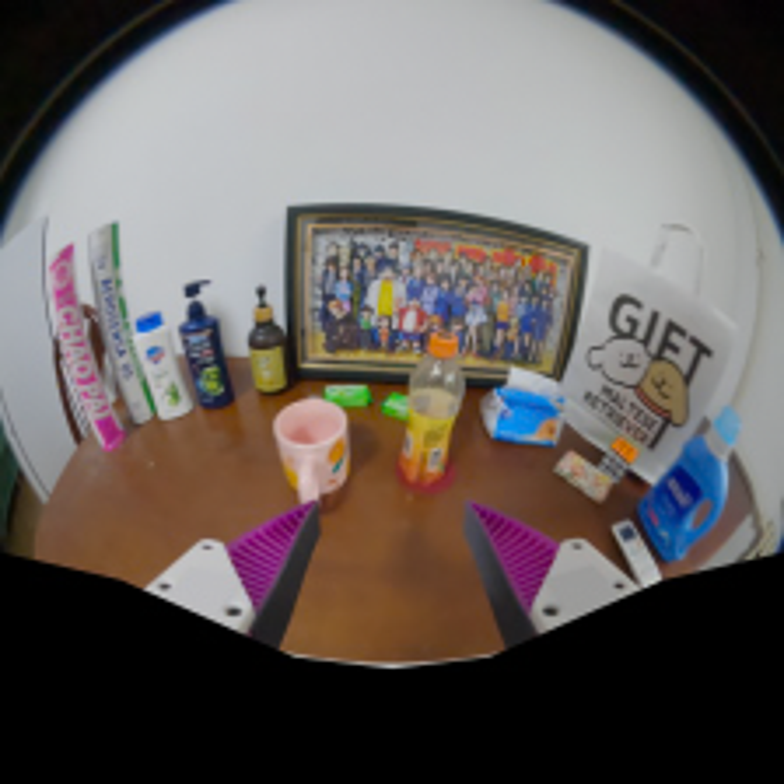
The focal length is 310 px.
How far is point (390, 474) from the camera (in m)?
0.433
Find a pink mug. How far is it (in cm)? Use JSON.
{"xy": [320, 428], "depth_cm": 43.1}
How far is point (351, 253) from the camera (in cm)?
53.6
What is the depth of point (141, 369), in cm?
42.3
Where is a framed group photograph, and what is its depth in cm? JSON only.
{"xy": [369, 288], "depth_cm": 56.1}
